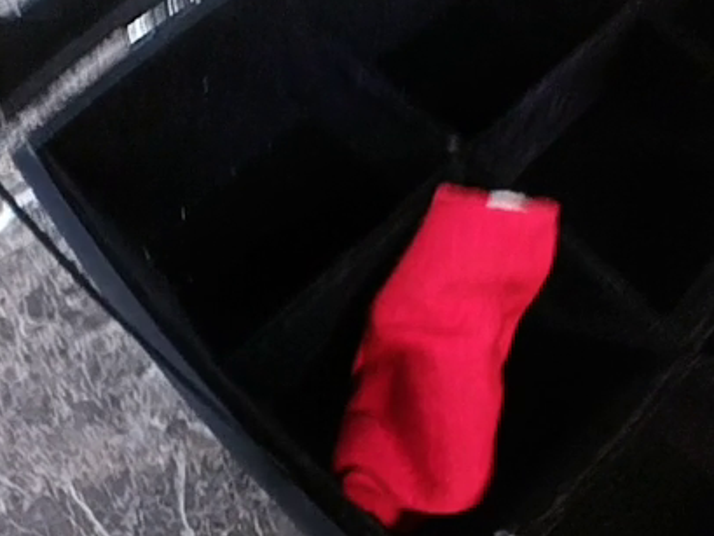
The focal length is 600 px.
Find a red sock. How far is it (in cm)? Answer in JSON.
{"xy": [416, 447], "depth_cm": 14.5}
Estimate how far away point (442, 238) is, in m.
0.143
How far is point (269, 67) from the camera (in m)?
0.189
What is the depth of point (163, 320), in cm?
11.9
